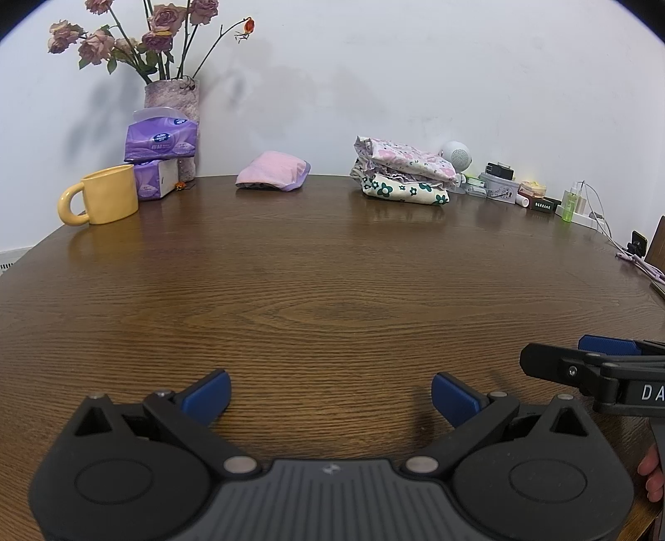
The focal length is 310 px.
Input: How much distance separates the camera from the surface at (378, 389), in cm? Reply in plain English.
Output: In this image, the depth of the surface at (378, 389) is roughly 16.2 cm.
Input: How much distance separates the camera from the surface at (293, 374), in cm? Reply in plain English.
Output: In this image, the depth of the surface at (293, 374) is roughly 16.8 cm.
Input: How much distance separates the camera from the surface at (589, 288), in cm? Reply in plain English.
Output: In this image, the depth of the surface at (589, 288) is roughly 31.0 cm.
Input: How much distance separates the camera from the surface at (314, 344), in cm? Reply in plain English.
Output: In this image, the depth of the surface at (314, 344) is roughly 19.0 cm.
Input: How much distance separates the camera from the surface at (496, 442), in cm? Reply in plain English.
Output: In this image, the depth of the surface at (496, 442) is roughly 7.4 cm.
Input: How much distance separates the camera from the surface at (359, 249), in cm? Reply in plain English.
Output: In this image, the depth of the surface at (359, 249) is roughly 32.0 cm.
